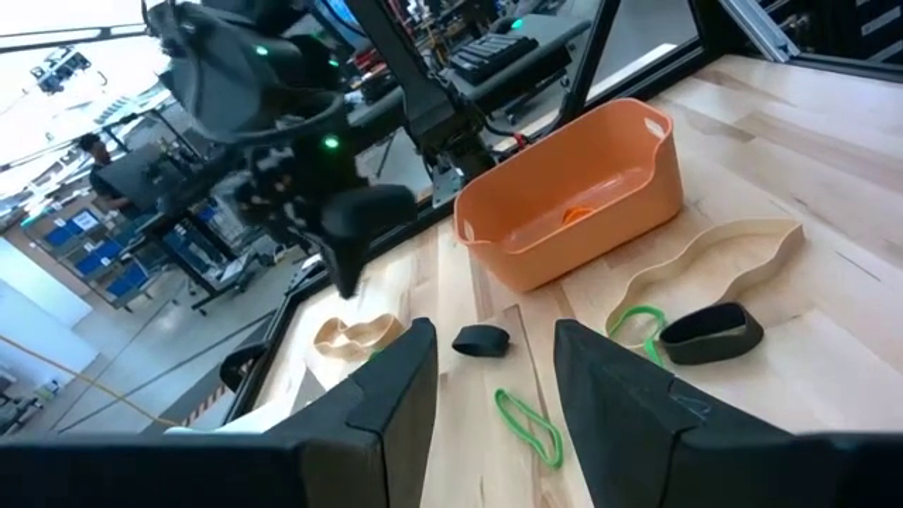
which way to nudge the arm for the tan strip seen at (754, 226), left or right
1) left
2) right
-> 2
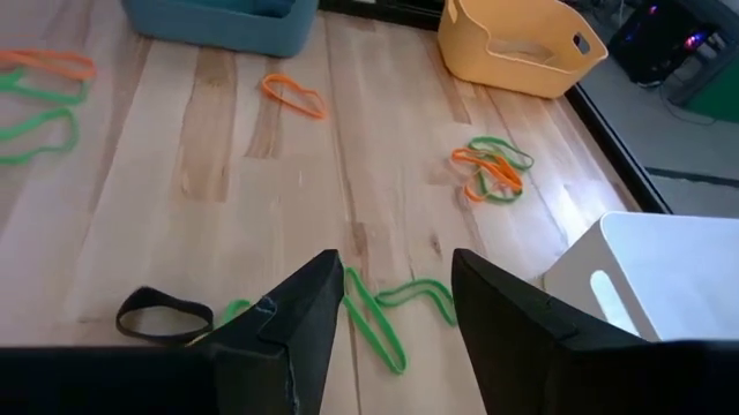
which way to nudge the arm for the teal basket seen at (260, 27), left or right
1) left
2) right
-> 1
